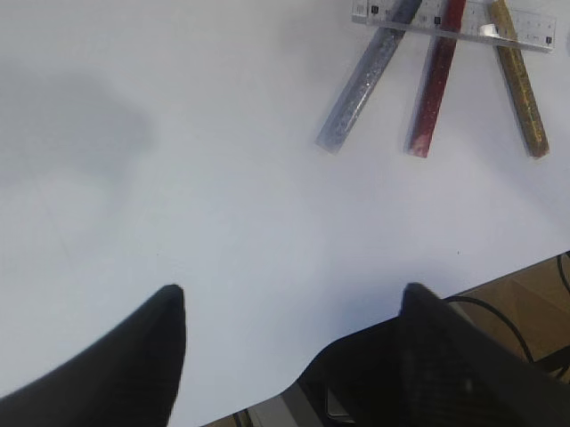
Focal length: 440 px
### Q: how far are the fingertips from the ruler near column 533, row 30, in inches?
13.4in

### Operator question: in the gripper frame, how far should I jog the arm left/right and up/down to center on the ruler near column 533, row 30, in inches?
right by 7.5in; up by 2.8in

